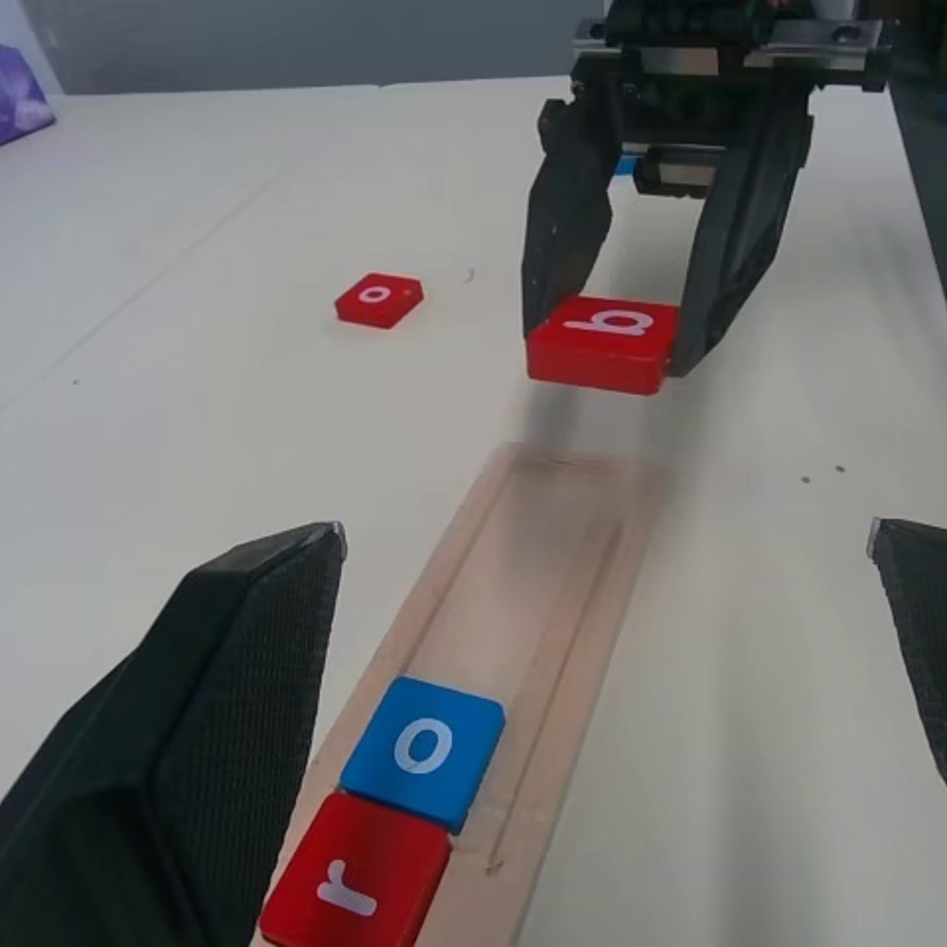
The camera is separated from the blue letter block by 193mm.
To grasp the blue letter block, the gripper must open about 32mm.
